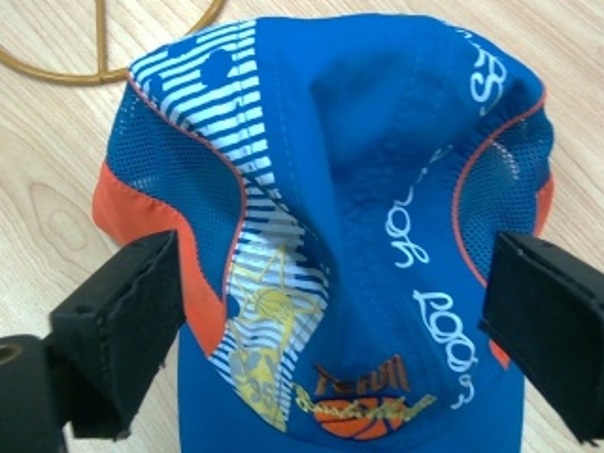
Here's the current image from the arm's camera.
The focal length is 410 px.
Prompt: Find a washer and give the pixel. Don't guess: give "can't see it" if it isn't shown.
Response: can't see it

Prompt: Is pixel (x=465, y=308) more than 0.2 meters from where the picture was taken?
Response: No

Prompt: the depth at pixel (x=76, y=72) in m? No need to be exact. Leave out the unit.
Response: 0.22

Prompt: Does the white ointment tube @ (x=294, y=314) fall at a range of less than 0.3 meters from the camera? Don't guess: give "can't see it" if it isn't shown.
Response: can't see it

